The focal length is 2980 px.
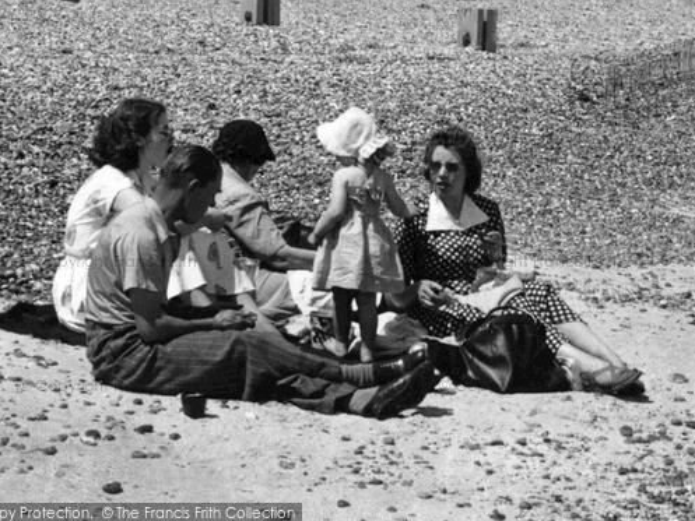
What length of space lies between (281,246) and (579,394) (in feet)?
6.48

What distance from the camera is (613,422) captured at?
46.0ft

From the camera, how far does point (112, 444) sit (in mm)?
12549

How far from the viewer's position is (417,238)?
1587 cm

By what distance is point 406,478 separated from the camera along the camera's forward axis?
12265 millimetres

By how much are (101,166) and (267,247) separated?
985 millimetres

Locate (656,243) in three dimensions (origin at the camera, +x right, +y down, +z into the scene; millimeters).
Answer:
(2351, -128, 22656)

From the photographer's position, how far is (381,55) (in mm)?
31712

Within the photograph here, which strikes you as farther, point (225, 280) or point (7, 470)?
point (225, 280)

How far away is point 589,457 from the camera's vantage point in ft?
42.7

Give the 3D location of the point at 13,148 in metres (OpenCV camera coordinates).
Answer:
(-2.56, -0.86, 22.83)

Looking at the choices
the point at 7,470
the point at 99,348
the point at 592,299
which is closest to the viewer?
the point at 7,470

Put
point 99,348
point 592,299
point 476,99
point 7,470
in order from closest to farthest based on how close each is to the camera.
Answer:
point 7,470, point 99,348, point 592,299, point 476,99

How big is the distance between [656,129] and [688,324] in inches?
485

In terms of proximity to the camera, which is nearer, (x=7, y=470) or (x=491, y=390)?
(x=7, y=470)

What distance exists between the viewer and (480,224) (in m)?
15.9

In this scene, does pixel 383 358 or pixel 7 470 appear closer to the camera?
pixel 7 470

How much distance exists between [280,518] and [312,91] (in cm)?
1659

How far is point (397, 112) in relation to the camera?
2730cm

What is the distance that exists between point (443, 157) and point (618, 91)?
52.3 ft

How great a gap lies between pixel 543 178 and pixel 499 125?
2194 mm

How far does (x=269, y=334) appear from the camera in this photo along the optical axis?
13.9 m

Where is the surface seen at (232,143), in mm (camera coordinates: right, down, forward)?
(-603, -618, 15654)
